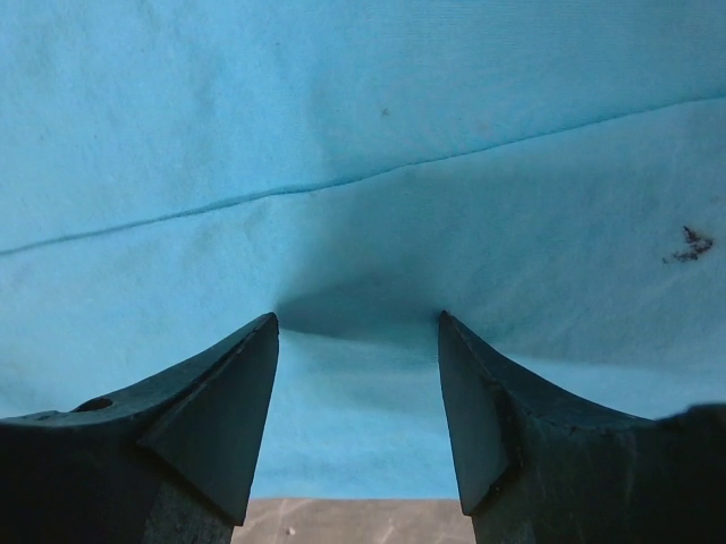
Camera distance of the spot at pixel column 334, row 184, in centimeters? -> Roughly 12.9 centimeters.
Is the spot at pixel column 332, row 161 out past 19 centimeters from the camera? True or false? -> False.
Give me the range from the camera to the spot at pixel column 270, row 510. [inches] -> Roughly 8.8 inches.
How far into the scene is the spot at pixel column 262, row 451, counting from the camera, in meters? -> Roughly 0.198 meters.
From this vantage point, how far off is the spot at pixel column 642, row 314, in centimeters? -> Roughly 13.6 centimeters.
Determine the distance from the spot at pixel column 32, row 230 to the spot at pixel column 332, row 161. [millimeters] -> Roughly 112 millimeters.
